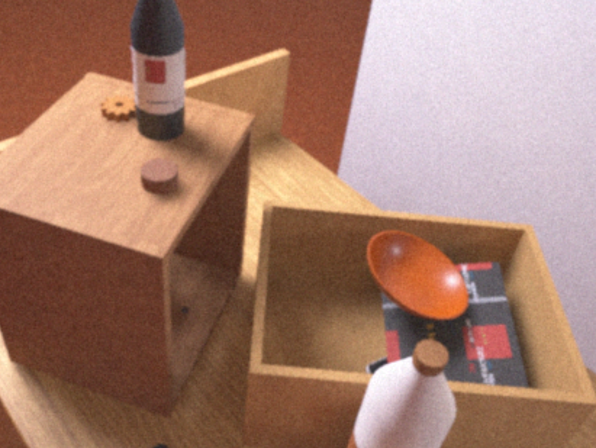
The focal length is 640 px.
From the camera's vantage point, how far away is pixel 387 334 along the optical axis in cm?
89.3

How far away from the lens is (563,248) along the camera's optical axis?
125.5cm

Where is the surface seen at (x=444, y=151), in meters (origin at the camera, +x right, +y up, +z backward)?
(0.313, 0.155, -1.380)

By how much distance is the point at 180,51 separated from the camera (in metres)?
0.71

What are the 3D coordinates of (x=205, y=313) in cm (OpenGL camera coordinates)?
(-14.2, -13.7, -96.5)

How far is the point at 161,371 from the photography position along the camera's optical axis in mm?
777

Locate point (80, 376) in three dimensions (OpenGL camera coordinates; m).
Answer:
(-0.294, -0.206, -0.846)

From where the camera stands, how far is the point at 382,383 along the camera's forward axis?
63.2cm

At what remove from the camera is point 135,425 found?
83.4cm

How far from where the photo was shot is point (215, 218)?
0.97 meters

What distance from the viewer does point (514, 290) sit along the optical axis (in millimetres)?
975

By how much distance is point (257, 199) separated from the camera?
46.99 inches
